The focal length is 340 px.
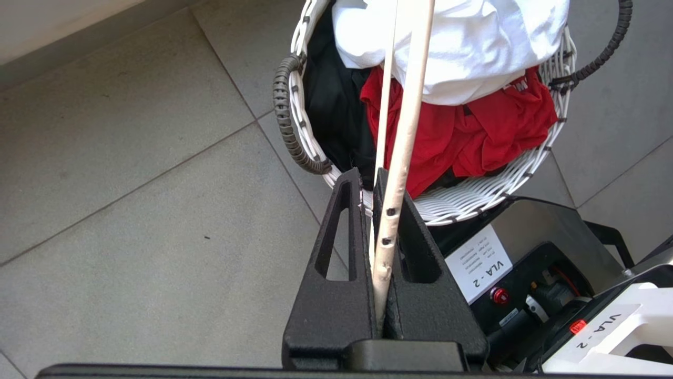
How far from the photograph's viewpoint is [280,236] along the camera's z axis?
2.328ft

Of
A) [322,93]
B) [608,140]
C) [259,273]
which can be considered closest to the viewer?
[322,93]

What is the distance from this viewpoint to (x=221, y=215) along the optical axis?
2.221ft

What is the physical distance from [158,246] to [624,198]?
3.863ft

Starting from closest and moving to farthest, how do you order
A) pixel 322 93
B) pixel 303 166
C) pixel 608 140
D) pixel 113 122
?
1. pixel 303 166
2. pixel 322 93
3. pixel 113 122
4. pixel 608 140

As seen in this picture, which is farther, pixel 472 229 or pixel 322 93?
pixel 472 229

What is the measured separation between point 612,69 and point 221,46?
0.964 metres

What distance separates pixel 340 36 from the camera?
0.372 m

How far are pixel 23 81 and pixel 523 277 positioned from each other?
0.886 m

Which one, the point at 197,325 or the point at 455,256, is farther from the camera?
the point at 197,325

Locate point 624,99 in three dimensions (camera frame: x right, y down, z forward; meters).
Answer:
(0.768, -0.251, 0.905)

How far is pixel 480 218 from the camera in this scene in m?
0.550

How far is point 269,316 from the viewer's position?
0.722 m

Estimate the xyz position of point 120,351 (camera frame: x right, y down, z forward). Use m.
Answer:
(-0.409, 0.302, 0.655)

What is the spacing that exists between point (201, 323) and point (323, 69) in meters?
0.554

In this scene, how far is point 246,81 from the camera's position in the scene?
0.666m

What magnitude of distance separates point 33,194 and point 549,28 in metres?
0.800

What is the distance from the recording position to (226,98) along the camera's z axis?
0.659 metres

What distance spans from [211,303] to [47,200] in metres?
0.341

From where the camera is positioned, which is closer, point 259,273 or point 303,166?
point 303,166

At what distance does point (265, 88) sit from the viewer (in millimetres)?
674

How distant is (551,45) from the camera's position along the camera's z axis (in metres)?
0.363

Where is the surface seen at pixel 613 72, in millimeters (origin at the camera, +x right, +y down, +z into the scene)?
(723, -315, 885)
